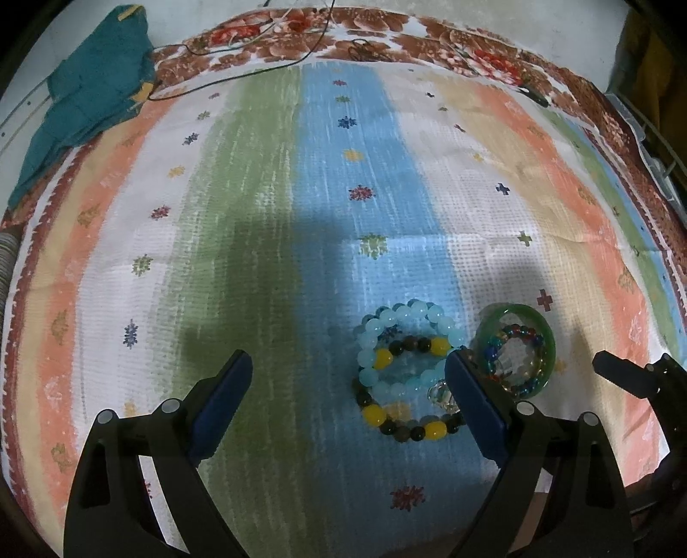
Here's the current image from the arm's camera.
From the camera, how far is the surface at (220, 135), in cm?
The surface at (220, 135) sits about 24.3 centimetres away.
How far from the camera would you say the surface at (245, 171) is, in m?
0.219 metres from the camera.
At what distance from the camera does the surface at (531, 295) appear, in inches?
Maybe 7.0 inches.
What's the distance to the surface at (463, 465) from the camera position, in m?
I'd say 0.130 metres.
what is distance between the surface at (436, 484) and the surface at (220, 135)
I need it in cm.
Roughly 38.0 centimetres in a straight line.
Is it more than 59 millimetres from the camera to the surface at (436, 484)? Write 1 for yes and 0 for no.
1
